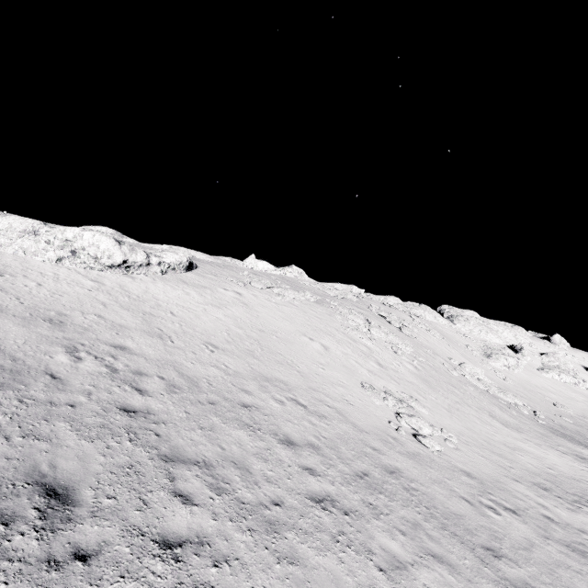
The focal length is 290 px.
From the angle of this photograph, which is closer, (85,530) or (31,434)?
(85,530)

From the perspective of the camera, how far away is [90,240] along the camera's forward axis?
18875mm

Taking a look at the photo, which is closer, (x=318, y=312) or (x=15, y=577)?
(x=15, y=577)

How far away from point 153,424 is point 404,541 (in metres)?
7.54

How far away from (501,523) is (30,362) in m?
16.4

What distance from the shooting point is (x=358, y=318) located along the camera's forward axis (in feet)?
96.2

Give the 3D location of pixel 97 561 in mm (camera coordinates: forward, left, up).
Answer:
(4578, 3054, -4170)

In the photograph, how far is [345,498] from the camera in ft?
28.2

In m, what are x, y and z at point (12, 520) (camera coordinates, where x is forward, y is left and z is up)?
(4.64, 4.44, -3.57)

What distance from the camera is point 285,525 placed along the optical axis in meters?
6.80

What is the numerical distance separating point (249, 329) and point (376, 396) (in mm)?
8760

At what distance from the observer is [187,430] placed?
340 inches

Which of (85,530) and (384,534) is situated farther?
(384,534)

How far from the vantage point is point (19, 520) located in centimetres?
468

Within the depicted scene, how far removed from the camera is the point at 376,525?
8.03 meters

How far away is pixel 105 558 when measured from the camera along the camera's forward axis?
4.67 meters

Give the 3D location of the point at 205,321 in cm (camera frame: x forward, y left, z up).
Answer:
(1809, 546, -167)

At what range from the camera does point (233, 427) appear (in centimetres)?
964

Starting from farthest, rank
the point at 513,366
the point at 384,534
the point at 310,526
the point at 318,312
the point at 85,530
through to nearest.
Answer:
the point at 513,366
the point at 318,312
the point at 384,534
the point at 310,526
the point at 85,530

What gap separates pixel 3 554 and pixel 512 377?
57013mm

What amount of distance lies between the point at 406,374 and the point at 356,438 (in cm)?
1212

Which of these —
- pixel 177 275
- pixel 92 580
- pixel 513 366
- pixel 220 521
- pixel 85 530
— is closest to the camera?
pixel 92 580

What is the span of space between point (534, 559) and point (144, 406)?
42.6 ft
